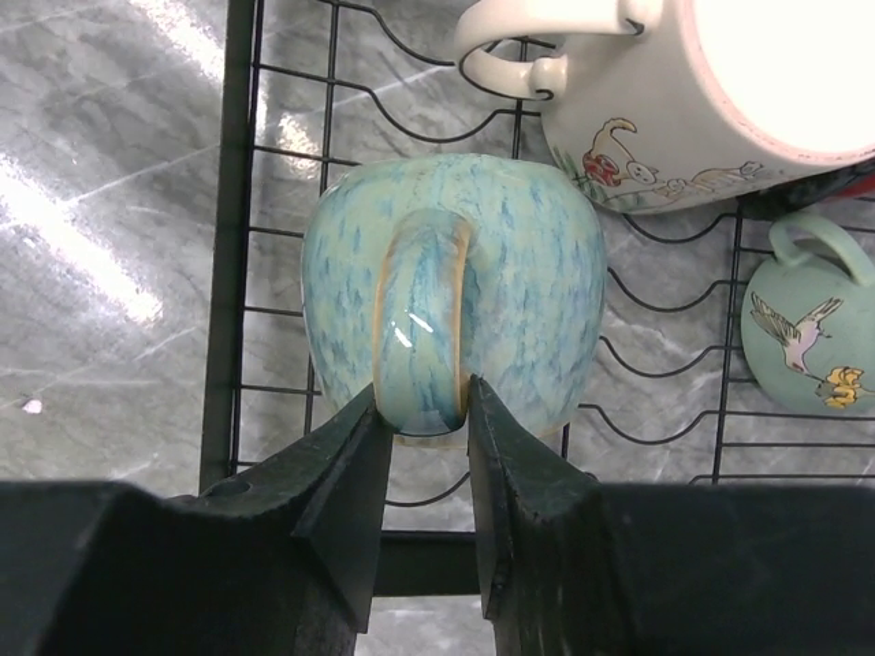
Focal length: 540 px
If the camera rolled a full turn around its lens axis, which side of the image would the grey-green mug be on, left or right?
right
If this photo were printed and then turned round through a full circle, which side would the grey-green mug be on, right or left?
right
